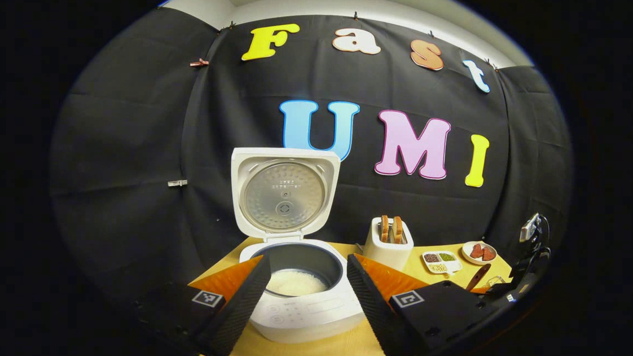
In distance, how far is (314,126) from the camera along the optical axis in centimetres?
66.8

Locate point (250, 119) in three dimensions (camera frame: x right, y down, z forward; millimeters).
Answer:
(-282, -288, 678)

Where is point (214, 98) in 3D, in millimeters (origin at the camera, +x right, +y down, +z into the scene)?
(-488, -438, 665)

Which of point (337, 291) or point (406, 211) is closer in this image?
point (337, 291)

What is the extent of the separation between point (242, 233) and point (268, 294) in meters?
0.61

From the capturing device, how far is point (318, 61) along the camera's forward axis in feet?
2.02

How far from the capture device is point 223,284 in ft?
0.27

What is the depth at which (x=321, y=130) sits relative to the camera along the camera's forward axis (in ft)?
2.19

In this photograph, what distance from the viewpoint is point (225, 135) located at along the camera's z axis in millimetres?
694

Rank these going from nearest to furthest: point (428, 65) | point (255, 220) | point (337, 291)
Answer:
point (337, 291)
point (255, 220)
point (428, 65)

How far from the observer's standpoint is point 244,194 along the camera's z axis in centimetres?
34.6

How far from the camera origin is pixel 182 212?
0.70m

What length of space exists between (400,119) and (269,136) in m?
0.55

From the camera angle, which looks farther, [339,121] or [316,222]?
[339,121]

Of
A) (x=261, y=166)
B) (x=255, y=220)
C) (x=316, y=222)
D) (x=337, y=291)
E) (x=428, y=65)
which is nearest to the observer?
(x=337, y=291)

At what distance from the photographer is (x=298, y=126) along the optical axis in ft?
2.20

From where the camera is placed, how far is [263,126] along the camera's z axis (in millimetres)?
681

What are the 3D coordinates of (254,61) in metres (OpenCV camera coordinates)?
(-0.285, -0.630, 0.626)

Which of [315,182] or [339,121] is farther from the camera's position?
[339,121]

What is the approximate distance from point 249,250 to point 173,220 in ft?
2.02

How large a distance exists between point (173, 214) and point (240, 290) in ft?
2.86

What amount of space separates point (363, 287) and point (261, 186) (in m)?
0.31

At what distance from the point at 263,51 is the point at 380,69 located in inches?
21.77
